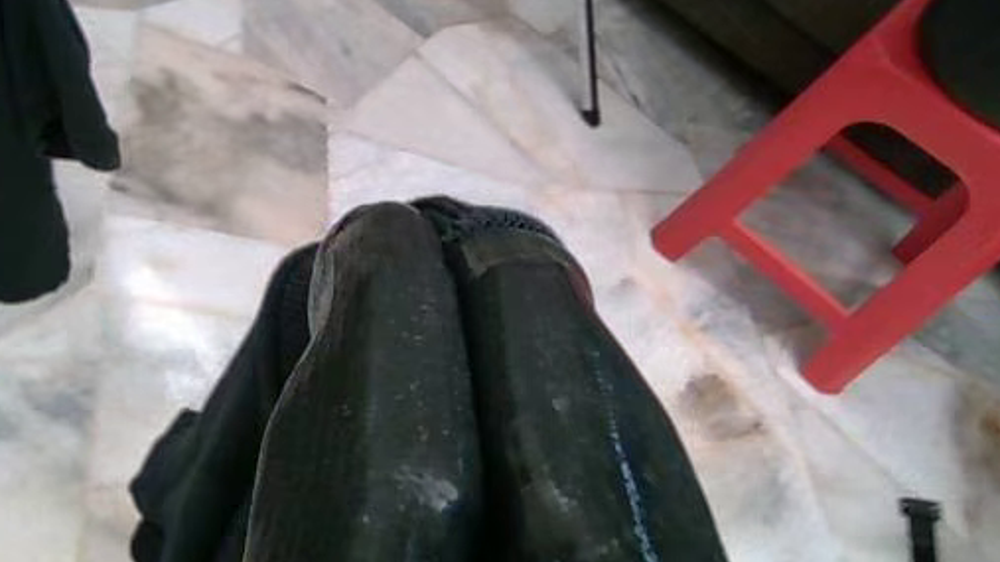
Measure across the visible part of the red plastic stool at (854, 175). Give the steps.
Actual span: about 30.2 cm
Edges: (790, 105), (960, 290)
Span in the image = sqrt((960 - 790)^2 + (290 - 105)^2) = 251 px
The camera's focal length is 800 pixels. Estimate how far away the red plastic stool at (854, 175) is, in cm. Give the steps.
Depth = focal length * actual span / span in the image = 800 * 30.2 / 251 = 96.3 cm
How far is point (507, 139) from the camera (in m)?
1.277
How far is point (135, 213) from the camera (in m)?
1.070
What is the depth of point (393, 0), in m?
1.410
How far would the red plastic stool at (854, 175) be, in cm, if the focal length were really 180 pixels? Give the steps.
Depth = focal length * actual span / span in the image = 180 * 30.2 / 251 = 21.7 cm
